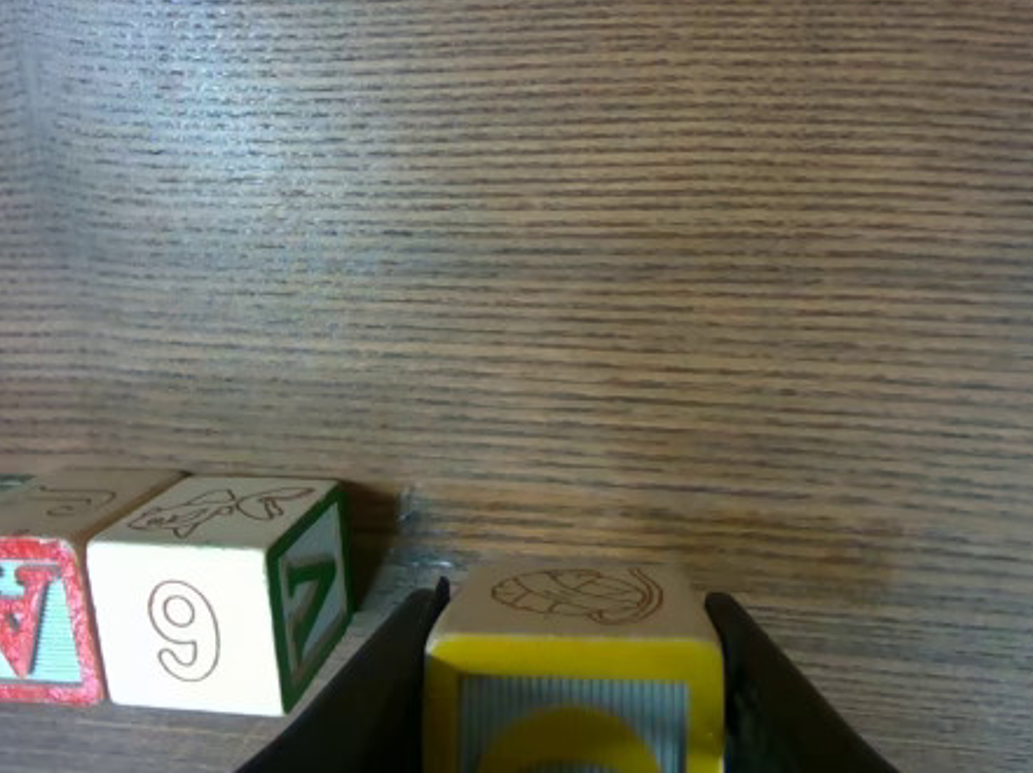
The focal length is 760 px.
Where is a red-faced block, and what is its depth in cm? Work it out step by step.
Position in the image: (1, 558)
Endpoints: (38, 702), (50, 477)
Size in pixels = √((50 - 38)² + (702 - 477)²) = 225 px
Actual size ≈ 3.8 cm
Distance = focal length · actual size / size in pixels = 760 · 3.8 / 225 = 12.8 cm
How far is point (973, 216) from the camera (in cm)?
12.1
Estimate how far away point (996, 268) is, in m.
0.122
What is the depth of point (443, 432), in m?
0.136
